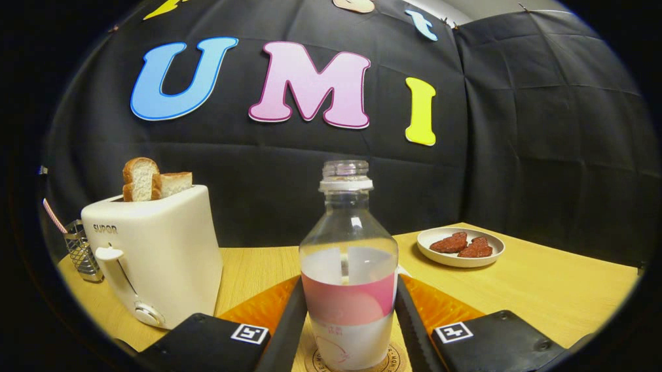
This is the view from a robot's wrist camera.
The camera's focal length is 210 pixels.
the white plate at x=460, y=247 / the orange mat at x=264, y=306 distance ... 43 cm
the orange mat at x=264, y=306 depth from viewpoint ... 10 cm
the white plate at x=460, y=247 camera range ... 38 cm
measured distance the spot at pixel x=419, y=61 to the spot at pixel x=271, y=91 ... 64 cm
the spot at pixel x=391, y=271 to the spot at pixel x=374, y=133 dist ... 57 cm
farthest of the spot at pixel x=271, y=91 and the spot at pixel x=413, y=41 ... the spot at pixel x=413, y=41
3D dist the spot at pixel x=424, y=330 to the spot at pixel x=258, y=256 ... 37 cm
